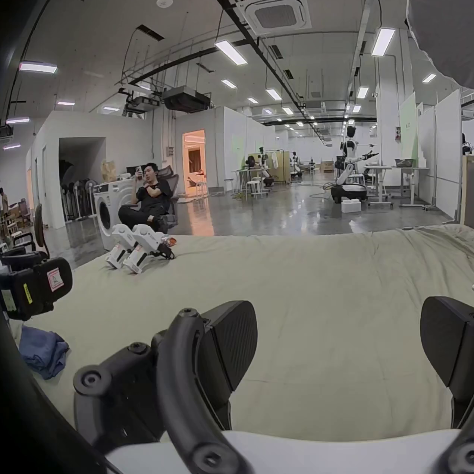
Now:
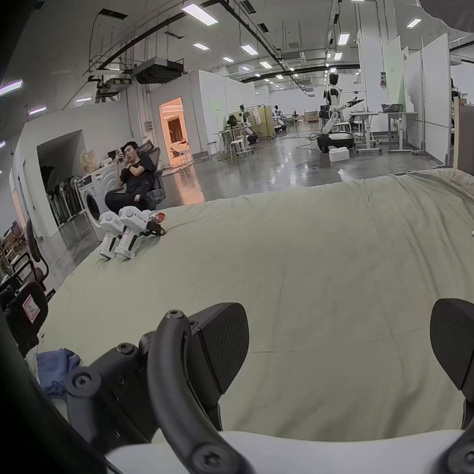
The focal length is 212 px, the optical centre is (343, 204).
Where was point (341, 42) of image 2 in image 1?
[360, 95]
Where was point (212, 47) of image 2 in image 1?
[238, 86]
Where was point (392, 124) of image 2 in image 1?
[405, 179]
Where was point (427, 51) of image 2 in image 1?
[440, 107]
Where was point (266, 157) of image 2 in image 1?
[279, 201]
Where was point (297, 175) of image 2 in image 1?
[308, 223]
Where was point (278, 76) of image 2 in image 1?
[299, 123]
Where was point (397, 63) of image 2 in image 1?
[412, 119]
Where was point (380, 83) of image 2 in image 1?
[395, 138]
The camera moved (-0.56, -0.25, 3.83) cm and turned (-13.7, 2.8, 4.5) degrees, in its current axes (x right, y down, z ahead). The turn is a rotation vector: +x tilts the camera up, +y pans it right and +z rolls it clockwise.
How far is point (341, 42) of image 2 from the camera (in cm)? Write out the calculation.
Same point in image 1: (360, 95)
Lens distortion: too large to triangulate
Depth by eye: about 554.1 cm
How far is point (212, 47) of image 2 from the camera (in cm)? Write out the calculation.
Same point in image 1: (238, 86)
Lens distortion: too large to triangulate
Depth by eye: about 472.1 cm
